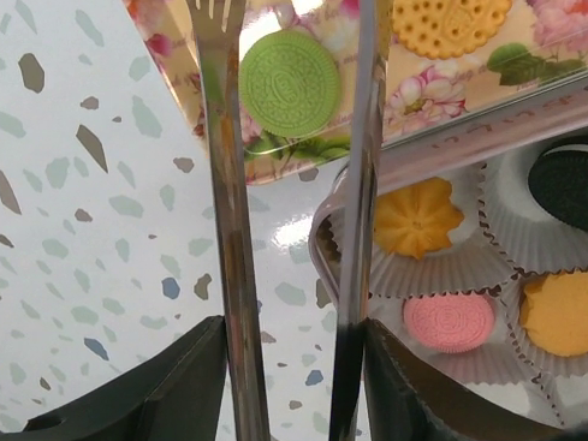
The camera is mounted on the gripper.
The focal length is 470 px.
1. quick q: the floral tray at (444, 90) under 400 mm from the cam? (yes/no)
Yes
2. From where this photo was taken, how far away is the green cookie at (290, 83)?
Approximately 205 mm
3. Estimate the distance from the camera to the pink cookie at (450, 323).
Approximately 228 mm
4. Where along the depth axis is the flower-shaped orange cookie at (419, 216), counting from the camera?
Approximately 204 mm
5. Please report the distance between the lens and point (295, 340).
Approximately 278 mm
6. Are the camera and point (462, 332) separated by more than 100 mm? (yes/no)
Yes
7. Between point (397, 192) and point (213, 240), which is nearer the lens?
Point (397, 192)
